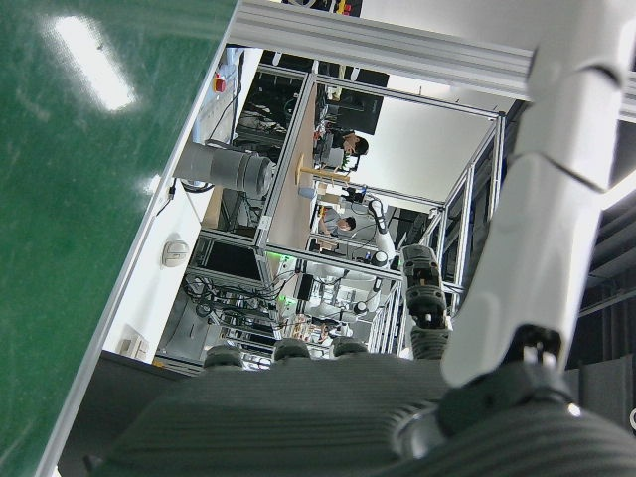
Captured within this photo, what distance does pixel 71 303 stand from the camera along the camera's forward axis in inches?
8.31

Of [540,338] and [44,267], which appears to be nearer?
[540,338]

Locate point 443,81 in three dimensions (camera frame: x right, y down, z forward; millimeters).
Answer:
(159, -205, 590)

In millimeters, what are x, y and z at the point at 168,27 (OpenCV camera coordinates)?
(-78, -111, 238)

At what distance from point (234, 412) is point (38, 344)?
0.168m

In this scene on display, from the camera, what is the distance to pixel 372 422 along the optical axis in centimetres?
6.3

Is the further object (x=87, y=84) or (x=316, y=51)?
(x=316, y=51)

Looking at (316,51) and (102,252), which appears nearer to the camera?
(102,252)

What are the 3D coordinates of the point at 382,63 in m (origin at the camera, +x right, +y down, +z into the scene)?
(0.080, -0.228, 0.586)

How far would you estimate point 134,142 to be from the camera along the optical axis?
23.4cm

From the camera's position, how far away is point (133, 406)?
0.468 metres

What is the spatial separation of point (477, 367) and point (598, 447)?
0.058ft

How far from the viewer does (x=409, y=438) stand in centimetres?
6.6

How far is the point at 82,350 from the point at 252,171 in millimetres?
650

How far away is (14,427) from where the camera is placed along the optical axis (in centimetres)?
18.9

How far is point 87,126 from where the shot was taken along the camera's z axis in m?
0.189

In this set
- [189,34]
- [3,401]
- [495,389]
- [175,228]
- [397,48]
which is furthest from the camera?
[175,228]

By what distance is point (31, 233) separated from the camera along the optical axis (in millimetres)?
170

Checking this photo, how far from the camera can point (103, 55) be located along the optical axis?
18.6 cm

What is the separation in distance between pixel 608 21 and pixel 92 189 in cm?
19.8

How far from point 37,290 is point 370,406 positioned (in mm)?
166

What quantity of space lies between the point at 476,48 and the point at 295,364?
603mm

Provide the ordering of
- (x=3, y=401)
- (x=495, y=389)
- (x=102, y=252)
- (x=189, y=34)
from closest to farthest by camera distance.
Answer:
(x=495, y=389), (x=3, y=401), (x=102, y=252), (x=189, y=34)
